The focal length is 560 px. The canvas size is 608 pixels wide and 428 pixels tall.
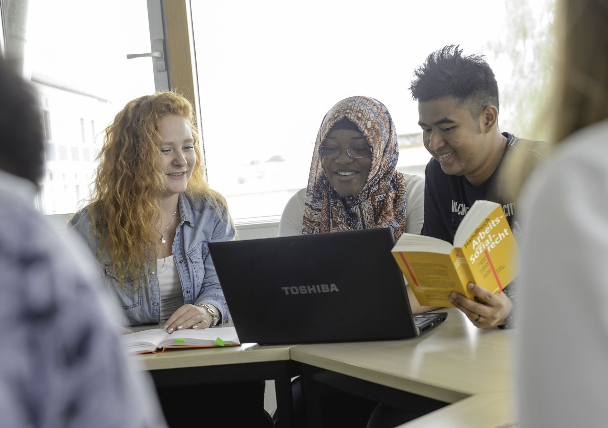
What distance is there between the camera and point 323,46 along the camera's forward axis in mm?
2726

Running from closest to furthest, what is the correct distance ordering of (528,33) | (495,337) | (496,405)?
(496,405)
(495,337)
(528,33)

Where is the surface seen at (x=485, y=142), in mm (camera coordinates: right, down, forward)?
(578, -228, 1797)

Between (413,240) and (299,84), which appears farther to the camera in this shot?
(299,84)

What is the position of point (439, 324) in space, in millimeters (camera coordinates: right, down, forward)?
(333, 272, 1383)

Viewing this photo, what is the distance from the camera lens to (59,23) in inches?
117

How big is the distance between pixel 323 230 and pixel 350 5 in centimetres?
118

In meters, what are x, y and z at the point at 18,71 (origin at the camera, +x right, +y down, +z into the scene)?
(-0.16, -0.08, 0.31)

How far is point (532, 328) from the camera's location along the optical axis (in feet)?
0.98

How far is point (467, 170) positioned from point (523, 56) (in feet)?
2.10

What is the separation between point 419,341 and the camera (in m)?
1.23

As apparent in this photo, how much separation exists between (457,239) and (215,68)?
79.8 inches

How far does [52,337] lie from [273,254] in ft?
3.17

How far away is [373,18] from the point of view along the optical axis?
2670 millimetres

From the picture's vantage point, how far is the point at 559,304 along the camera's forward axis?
0.28 meters

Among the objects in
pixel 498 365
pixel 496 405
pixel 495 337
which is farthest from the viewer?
pixel 495 337

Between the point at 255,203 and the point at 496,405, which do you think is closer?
the point at 496,405

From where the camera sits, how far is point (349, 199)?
215cm

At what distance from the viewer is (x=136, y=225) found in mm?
1912

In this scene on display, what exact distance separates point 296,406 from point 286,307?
1.67 feet

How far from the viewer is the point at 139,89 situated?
2.88m

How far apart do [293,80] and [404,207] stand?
1044 mm

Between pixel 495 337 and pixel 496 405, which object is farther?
pixel 495 337
